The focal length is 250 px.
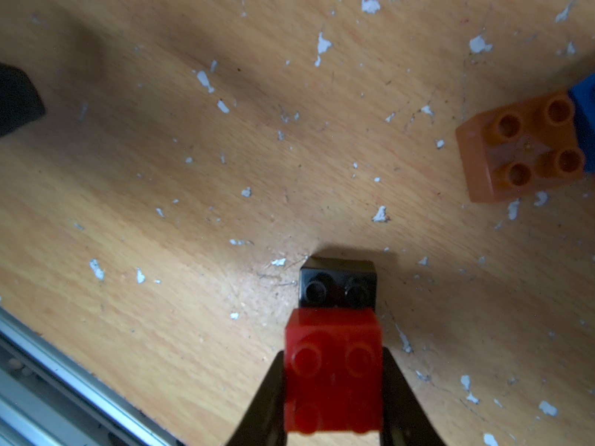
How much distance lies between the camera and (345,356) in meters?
0.077

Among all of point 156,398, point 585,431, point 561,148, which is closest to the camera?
point 561,148

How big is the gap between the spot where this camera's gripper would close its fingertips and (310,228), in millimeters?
54

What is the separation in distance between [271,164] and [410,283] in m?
0.084

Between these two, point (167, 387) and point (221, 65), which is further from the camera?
point (167, 387)

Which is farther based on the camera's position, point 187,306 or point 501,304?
point 187,306

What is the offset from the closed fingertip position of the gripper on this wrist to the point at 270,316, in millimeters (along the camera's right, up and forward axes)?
(-24, 6, 33)

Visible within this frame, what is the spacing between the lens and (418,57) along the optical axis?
104 millimetres

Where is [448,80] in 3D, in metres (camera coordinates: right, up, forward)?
(0.066, 0.058, 0.102)

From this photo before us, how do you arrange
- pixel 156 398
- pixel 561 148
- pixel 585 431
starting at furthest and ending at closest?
1. pixel 156 398
2. pixel 585 431
3. pixel 561 148

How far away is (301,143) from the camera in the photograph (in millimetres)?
118

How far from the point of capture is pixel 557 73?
9.3 cm

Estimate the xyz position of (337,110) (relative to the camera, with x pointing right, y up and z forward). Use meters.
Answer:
(0.019, 0.048, 0.113)

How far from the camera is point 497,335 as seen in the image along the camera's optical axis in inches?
4.13

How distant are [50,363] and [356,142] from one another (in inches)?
9.12

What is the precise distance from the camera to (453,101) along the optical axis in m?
0.102

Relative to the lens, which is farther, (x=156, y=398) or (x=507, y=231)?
(x=156, y=398)

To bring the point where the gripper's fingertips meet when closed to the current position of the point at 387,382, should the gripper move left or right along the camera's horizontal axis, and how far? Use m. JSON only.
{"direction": "right", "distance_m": 0.017}

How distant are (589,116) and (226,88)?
0.146m

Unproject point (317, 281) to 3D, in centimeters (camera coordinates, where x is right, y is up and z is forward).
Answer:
(0.9, -2.2, 9.8)

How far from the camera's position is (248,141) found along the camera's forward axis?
4.86 inches

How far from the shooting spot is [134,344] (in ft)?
0.479

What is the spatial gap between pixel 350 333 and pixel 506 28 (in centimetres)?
13.2

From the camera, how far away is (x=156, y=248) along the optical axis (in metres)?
0.139

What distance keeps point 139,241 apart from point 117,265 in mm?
19

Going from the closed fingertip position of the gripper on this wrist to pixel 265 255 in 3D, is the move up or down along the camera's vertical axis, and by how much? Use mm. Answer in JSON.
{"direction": "up", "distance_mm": 35}

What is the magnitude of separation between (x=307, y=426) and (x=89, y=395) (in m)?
0.176
